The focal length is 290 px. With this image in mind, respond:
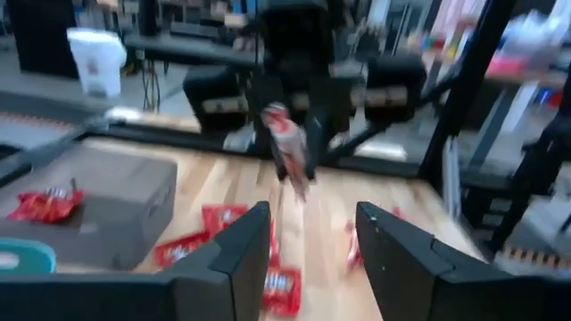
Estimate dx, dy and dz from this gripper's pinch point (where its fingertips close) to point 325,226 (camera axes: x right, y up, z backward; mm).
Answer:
(48, -78, -341)

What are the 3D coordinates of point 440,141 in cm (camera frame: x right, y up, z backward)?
(30.7, 4.4, -58.0)

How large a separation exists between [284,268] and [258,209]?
0.281 m

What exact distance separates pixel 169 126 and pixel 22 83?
373.9 cm

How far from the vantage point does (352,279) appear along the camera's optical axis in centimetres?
36.4

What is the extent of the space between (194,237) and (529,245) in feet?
7.401

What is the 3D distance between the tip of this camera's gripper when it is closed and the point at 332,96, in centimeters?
12.5

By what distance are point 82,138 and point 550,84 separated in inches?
83.21

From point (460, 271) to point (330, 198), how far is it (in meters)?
0.466

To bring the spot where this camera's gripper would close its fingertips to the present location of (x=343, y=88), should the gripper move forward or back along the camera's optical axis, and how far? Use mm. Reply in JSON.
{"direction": "forward", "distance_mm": 102}

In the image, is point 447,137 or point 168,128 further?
point 168,128

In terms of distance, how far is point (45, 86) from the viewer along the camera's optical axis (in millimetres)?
3215

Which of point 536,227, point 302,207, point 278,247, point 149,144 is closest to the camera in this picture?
point 278,247

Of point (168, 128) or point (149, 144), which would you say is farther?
point (168, 128)

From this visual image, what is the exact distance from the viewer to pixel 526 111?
337.5 cm

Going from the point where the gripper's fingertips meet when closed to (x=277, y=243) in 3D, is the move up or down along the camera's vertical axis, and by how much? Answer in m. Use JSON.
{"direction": "down", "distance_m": 0.092}

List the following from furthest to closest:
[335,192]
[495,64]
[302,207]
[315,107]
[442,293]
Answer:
1. [495,64]
2. [335,192]
3. [302,207]
4. [315,107]
5. [442,293]

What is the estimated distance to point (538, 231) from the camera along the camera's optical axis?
199.9 centimetres

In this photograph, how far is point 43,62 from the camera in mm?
3408

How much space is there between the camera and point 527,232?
1960 mm

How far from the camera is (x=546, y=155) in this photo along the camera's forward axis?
0.586m

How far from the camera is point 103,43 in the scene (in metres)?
3.010

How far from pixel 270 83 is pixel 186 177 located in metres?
0.353

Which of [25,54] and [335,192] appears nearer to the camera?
[335,192]

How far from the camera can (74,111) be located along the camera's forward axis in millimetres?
2732

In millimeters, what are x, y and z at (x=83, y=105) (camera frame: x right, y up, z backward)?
(-2064, 582, -2887)

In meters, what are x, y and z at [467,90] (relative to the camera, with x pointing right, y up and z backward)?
(0.330, 0.134, -0.527)
